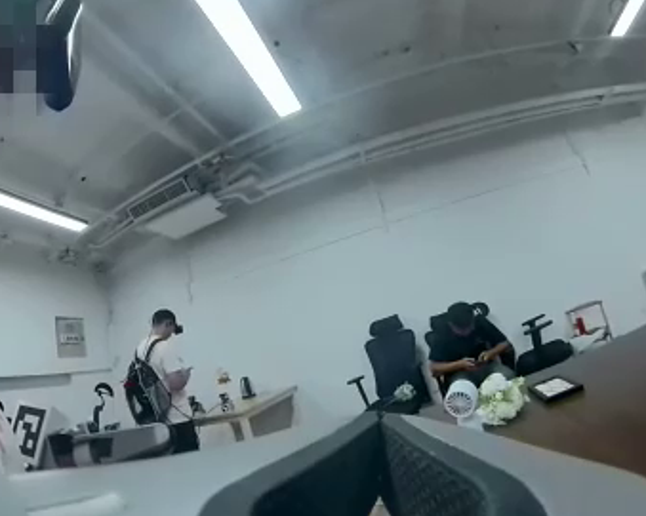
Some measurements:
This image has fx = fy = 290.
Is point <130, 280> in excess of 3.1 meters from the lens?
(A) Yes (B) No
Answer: (A) Yes
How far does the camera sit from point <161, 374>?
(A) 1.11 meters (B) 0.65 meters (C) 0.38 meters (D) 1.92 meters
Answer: (D) 1.92 meters
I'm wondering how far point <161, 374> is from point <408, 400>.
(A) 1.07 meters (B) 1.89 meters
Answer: (B) 1.89 meters
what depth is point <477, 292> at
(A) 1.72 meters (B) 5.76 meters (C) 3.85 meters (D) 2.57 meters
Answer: (D) 2.57 meters
